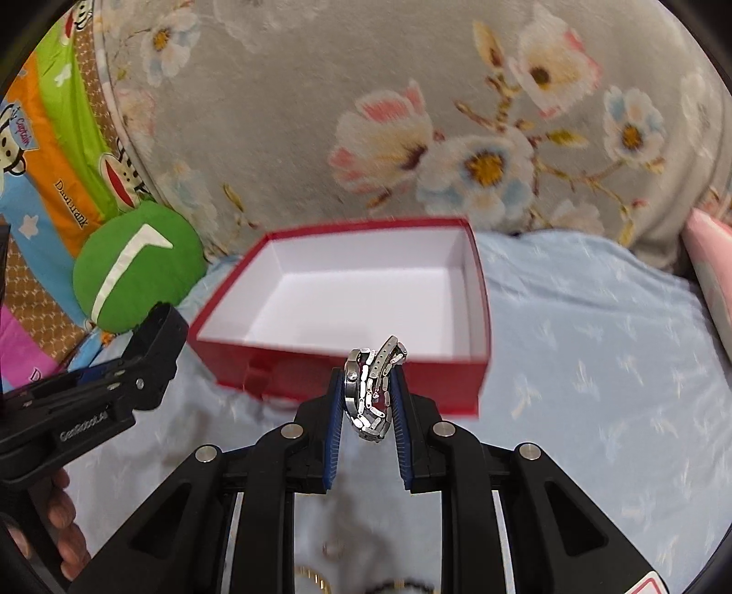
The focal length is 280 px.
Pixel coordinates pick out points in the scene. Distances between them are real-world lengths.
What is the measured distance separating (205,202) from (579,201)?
0.754 m

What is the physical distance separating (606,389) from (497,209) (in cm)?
35.7

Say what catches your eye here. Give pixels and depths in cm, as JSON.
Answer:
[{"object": "pale blue bedsheet", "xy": [572, 366], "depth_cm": 27.2}, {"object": "floral grey pillow", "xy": [366, 92], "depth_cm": 33.2}, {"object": "green round cushion", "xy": [137, 265], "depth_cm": 47.3}]

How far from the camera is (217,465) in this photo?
0.058 metres

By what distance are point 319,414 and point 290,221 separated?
0.513m

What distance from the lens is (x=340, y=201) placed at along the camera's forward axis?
0.493 m

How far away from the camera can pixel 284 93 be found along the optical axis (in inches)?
13.36

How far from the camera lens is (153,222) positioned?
0.505 metres

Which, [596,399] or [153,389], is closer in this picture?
[153,389]

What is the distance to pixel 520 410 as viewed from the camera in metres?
0.247

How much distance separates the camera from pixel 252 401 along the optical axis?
1.004 ft

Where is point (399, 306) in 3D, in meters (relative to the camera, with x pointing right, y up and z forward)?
(0.043, 0.001, 0.388)

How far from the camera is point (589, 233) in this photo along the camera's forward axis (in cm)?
42.6

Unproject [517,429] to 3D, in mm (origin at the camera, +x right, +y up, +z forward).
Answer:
(146, -119, 231)

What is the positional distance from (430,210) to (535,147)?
0.748ft

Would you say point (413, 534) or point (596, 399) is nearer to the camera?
point (413, 534)

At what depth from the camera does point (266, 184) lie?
1.551 feet
